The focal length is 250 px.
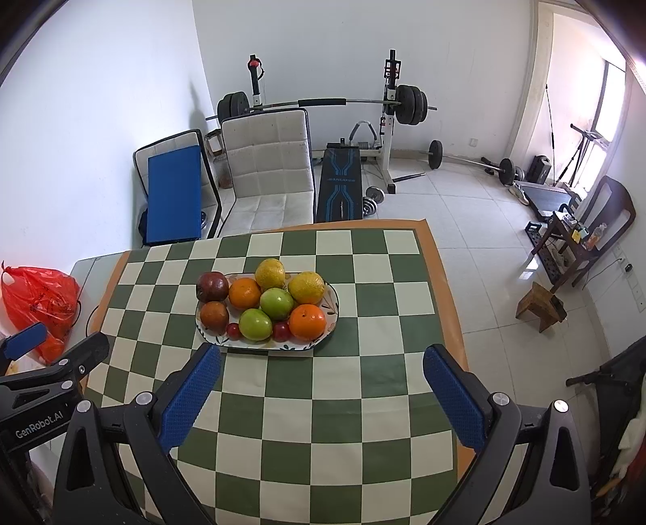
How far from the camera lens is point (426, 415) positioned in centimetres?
33.8

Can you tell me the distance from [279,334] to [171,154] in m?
1.028

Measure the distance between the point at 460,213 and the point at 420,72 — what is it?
4.147 ft

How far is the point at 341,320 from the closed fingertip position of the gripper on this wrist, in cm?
32.9

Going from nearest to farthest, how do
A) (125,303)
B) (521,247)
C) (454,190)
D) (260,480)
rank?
(260,480), (125,303), (521,247), (454,190)

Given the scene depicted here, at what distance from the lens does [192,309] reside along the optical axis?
479 millimetres

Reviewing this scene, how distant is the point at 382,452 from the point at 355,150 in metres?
1.987

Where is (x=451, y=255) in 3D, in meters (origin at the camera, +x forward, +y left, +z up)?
(1.446, -0.839, 0.120)

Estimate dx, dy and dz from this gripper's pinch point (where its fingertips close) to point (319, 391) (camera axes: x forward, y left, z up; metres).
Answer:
(0.250, 0.004, -0.156)

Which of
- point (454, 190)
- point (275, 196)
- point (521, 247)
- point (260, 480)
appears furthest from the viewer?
point (454, 190)

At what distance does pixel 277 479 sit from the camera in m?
0.290

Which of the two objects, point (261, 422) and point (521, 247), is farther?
point (521, 247)

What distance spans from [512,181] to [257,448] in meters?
2.855

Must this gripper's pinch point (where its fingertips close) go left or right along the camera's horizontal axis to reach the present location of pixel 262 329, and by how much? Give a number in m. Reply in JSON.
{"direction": "left", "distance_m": 0.098}

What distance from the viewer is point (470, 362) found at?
1.046 m

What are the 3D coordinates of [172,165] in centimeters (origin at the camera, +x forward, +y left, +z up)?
(91.8, 68.4, 50.2)

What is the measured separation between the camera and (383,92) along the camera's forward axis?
1.626 meters

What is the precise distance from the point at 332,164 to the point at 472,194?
1.275 metres

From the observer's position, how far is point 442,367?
9.1 centimetres

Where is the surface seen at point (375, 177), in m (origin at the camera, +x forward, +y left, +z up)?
(1.995, -0.472, 0.837)

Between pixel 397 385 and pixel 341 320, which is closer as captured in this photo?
pixel 397 385

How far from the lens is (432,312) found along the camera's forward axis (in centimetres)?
44.9

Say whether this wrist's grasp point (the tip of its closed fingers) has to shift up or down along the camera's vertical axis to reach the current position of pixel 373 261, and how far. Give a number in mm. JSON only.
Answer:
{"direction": "up", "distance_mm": 63}

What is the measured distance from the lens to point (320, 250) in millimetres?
553

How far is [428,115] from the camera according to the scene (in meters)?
1.794

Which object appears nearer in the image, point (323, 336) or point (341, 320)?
point (323, 336)

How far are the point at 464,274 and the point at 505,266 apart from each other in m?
0.390
